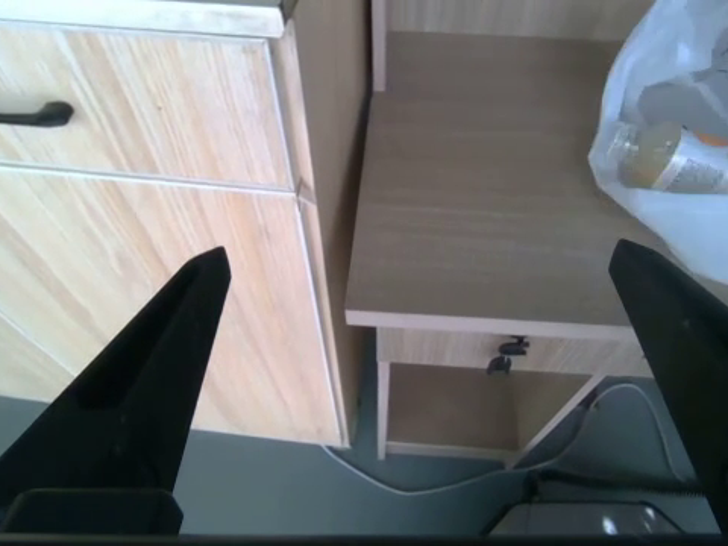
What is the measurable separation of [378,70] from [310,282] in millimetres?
282

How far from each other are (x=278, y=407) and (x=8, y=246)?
45.3cm

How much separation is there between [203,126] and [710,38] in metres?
0.551

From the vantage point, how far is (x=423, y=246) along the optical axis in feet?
1.639

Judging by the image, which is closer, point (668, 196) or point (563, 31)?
point (668, 196)

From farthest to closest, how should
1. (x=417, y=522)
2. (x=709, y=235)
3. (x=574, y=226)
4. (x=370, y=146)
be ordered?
(x=417, y=522), (x=370, y=146), (x=574, y=226), (x=709, y=235)

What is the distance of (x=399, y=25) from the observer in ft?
2.311

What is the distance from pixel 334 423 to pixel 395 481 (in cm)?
25.6

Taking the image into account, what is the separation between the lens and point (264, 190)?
15.65 inches

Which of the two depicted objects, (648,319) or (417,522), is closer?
(648,319)

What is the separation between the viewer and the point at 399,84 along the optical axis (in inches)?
25.39

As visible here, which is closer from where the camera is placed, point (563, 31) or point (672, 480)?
point (563, 31)

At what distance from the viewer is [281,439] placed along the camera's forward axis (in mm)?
995

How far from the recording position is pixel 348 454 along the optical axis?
1.057m

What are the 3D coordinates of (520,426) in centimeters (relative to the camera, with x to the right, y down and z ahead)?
(29.0, 28.8, 94.0)

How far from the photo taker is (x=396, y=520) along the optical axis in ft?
3.230

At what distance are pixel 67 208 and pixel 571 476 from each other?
3.285ft

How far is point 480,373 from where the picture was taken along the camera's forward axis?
1.016 metres

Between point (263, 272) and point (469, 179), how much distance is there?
240 mm

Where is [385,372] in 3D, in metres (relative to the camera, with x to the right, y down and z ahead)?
(0.026, 0.127, 0.644)

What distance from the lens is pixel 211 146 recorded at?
36.6 cm

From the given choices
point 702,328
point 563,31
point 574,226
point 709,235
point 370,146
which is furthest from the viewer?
point 563,31

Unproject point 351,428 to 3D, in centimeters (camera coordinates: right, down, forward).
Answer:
(-2.7, 29.4, 95.0)
